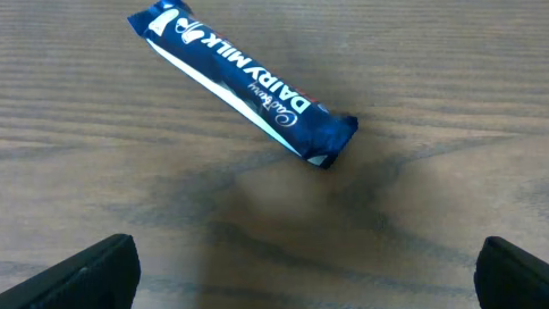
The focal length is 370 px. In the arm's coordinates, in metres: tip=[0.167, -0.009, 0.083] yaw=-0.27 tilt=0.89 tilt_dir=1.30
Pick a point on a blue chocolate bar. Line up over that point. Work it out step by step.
Blue chocolate bar: at (315, 132)
Spot straight below the gripper: (301, 275)
Gap right in the image ~ 0.007 m
Gap up in the image ~ 0.068 m
Image right, in the arm's axes = (cos(yaw), sin(yaw)) = (cos(-0.27), sin(-0.27)) = (0.964, -0.267)
Image up, in the arm's axes = (-sin(yaw), cos(yaw)) = (0.267, 0.964)
Move = gap right * image right + gap up * image up = 0.007 * (0.964, -0.267) + 0.068 * (0.267, 0.964) = (0.025, 0.064) m
New position = tip + move = (0.167, -0.009) + (0.025, 0.064) = (0.192, 0.055) m
Distance to move = sqrt(0.025**2 + 0.064**2) = 0.069 m
Already lined up (within 0.02 m)? 0.069 >= 0.02, so no
